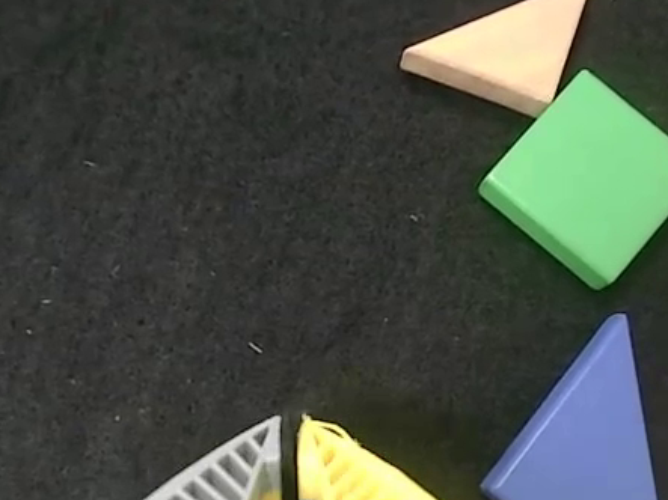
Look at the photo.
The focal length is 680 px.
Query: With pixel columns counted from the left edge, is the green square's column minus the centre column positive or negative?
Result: positive
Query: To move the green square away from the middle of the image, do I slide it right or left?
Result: right
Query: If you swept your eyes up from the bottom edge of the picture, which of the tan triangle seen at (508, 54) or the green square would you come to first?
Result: the green square
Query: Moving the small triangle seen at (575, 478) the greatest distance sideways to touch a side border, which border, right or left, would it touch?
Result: left
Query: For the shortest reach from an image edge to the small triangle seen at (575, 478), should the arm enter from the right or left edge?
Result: right
